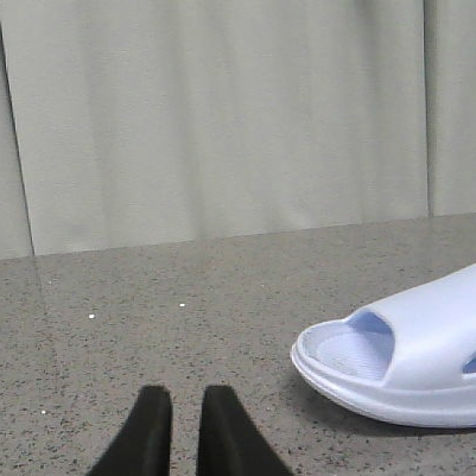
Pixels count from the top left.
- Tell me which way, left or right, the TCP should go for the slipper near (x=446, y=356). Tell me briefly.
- Right, no doubt.
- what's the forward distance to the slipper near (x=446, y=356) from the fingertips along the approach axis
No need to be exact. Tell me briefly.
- Close to 0.14 metres.
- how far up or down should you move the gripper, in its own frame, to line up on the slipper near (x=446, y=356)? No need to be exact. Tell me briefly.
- It's 0.07 metres down in the gripper's frame.
